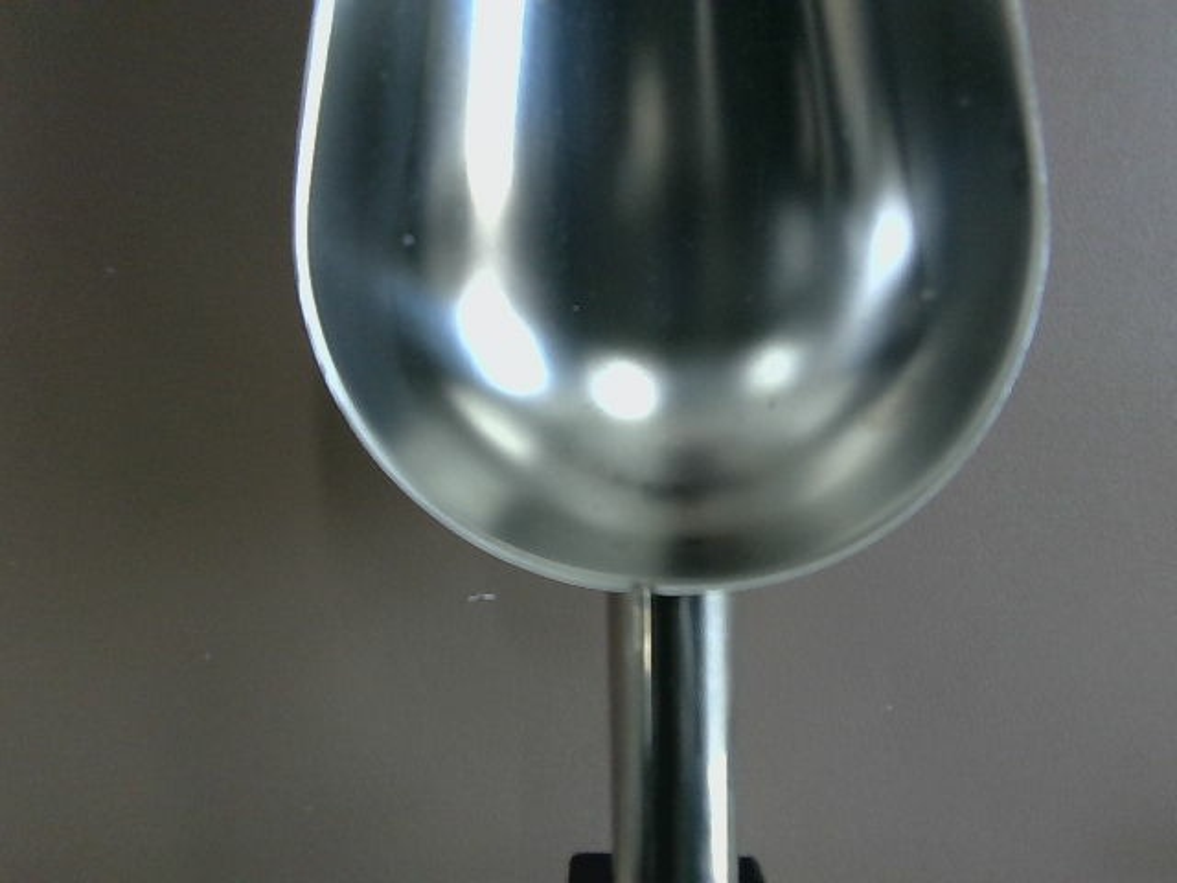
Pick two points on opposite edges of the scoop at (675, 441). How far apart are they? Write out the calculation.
Actual span ≈ 9.4 cm
Edges: (363, 441), (977, 441)
Span in pixels = 977 - 363 = 614 px
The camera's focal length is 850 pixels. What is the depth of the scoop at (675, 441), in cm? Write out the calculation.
Depth = focal length × actual span / span in pixels = 850 × 9.4 / 614 = 13.0 cm
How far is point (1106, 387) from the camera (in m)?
0.183
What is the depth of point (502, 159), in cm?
13.0
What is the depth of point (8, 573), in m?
0.175
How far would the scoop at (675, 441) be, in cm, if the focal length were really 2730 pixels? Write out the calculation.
Depth = focal length × actual span / span in pixels = 2730 × 9.4 / 614 = 41.8 cm
